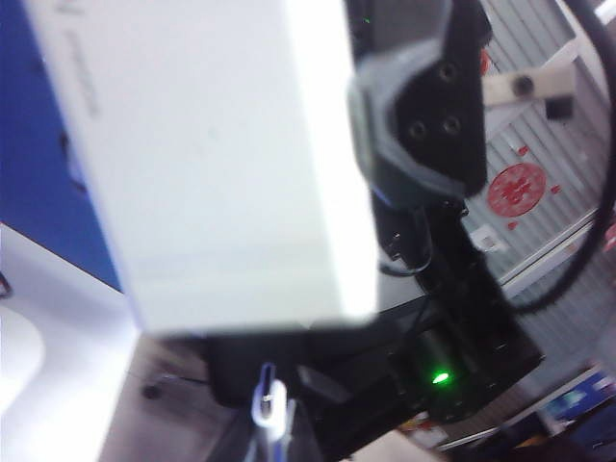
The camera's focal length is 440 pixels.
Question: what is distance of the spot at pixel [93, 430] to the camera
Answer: 0.52 m.

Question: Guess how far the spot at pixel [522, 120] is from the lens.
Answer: 1.75 m.

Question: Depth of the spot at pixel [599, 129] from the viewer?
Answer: 1.76 m.

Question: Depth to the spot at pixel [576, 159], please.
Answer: 1.82 m.

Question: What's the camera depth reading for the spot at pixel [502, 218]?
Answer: 1.95 m.

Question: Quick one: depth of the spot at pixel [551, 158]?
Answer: 1.82 m.

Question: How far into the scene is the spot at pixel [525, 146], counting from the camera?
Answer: 1.79 m.

